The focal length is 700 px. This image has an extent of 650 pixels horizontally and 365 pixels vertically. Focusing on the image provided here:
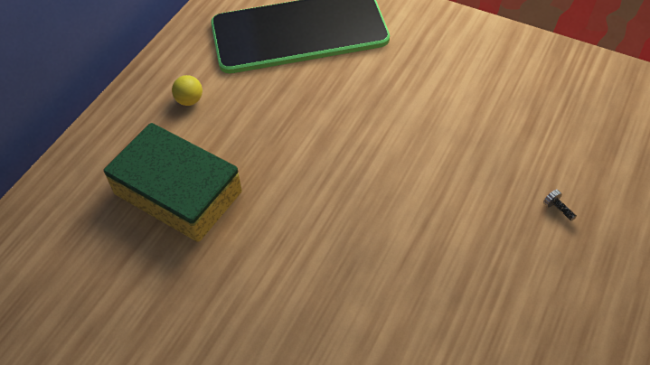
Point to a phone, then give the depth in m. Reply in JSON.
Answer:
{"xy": [298, 31], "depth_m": 0.627}

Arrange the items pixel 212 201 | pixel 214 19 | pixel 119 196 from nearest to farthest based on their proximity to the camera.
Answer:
pixel 212 201 < pixel 119 196 < pixel 214 19

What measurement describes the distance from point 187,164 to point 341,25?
21.0cm

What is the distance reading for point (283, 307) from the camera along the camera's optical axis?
0.478 m

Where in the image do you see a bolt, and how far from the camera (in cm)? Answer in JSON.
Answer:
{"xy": [559, 204], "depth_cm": 51.2}

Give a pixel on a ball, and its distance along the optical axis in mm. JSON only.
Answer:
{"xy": [186, 90], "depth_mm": 569}

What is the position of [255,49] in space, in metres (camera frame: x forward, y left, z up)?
(0.615, 0.062, 0.118)

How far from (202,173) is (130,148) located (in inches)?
2.42

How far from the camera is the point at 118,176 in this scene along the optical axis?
19.96 inches

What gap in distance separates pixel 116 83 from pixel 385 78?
0.771 feet

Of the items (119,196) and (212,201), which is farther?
(119,196)

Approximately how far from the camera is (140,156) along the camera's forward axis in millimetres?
517

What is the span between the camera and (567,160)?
54.7 cm

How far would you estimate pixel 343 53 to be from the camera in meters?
0.618

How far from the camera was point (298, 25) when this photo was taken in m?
0.631

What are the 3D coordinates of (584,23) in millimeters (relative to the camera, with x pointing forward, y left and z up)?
(1540, -570, 349)

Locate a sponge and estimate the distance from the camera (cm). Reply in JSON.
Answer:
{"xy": [174, 181], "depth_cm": 50.4}

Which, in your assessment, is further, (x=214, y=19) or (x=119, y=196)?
(x=214, y=19)

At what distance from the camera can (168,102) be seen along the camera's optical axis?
59.1 cm

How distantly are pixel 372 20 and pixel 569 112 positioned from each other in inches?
7.53

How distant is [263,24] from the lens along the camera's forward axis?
633 millimetres
